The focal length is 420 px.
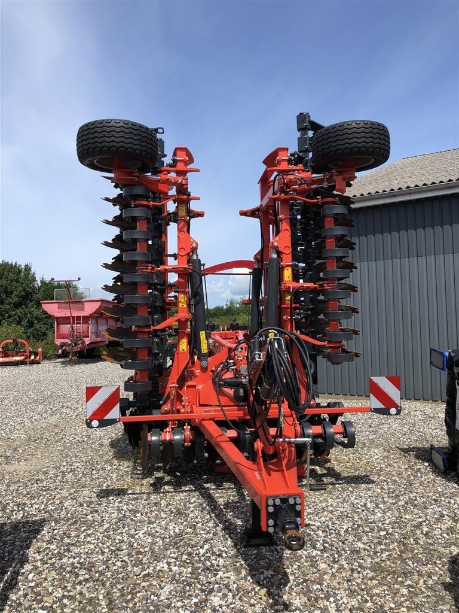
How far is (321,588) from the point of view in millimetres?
2734

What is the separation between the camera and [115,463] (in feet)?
17.4

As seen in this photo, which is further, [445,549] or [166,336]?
[166,336]

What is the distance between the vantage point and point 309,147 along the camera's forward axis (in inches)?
200

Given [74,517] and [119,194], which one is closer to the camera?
[74,517]

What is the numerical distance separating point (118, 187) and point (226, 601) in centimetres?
405

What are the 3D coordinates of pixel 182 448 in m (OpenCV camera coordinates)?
(-0.47, 1.41, 4.17)

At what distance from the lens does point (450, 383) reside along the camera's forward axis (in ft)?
16.0

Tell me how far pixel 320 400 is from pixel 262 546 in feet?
19.4

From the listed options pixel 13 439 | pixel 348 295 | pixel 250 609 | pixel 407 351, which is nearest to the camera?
pixel 250 609

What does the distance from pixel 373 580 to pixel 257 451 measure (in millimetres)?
1125

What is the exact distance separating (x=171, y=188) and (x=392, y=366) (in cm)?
623

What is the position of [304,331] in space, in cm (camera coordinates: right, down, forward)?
(91, 31, 509)

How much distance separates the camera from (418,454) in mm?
5312

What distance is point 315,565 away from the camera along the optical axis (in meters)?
2.99

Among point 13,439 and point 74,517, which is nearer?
point 74,517

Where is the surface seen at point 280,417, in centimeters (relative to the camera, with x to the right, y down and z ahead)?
(35, 76, 287)

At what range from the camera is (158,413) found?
4.65 m

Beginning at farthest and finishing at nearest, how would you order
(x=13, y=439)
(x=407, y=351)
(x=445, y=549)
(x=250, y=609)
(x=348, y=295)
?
(x=407, y=351) > (x=13, y=439) > (x=348, y=295) > (x=445, y=549) > (x=250, y=609)

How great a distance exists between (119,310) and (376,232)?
249 inches

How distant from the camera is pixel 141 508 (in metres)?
3.94

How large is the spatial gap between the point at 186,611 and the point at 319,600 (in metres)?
0.83

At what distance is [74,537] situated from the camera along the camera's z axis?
3.46m
